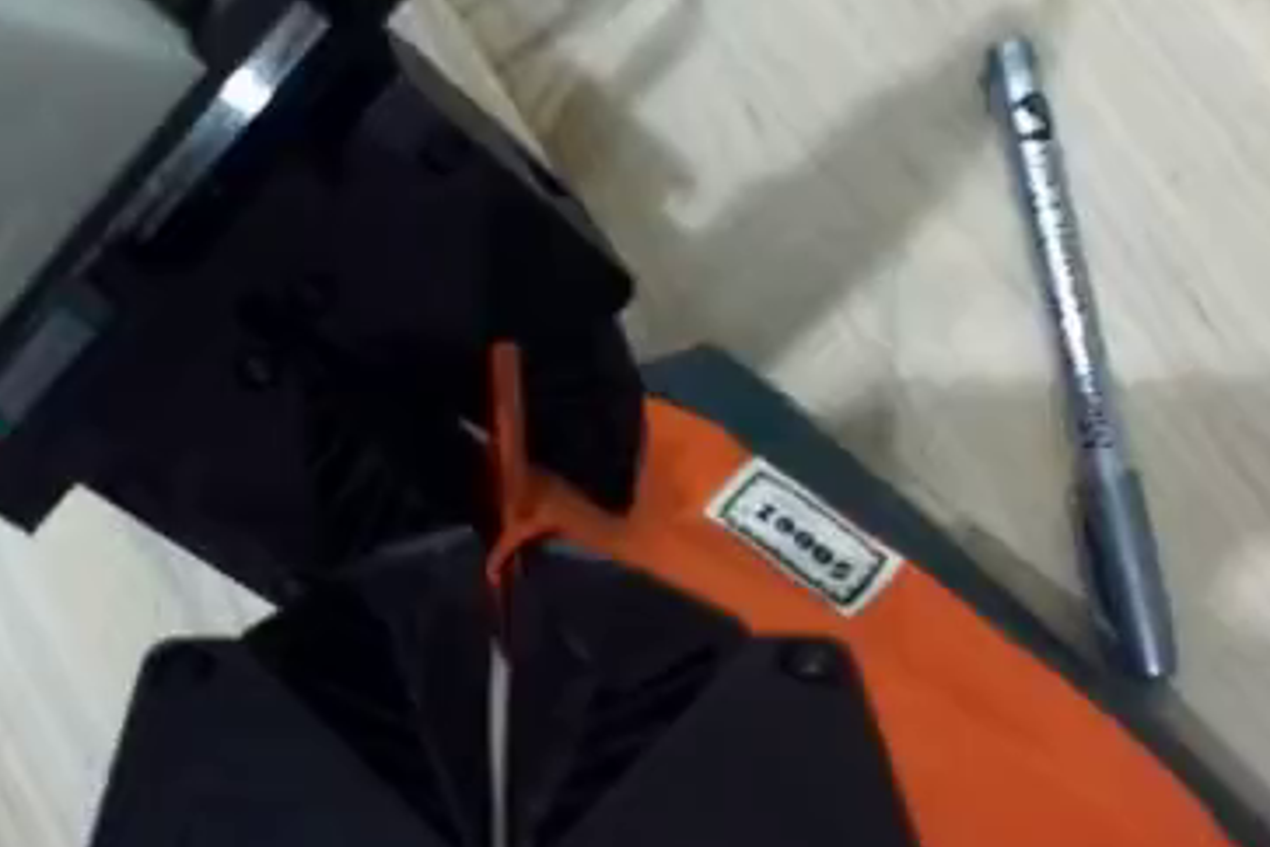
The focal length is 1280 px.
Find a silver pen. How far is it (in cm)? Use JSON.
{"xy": [1121, 565], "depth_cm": 27.5}
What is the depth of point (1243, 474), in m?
0.275
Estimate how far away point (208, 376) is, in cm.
19.8
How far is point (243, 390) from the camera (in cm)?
20.3
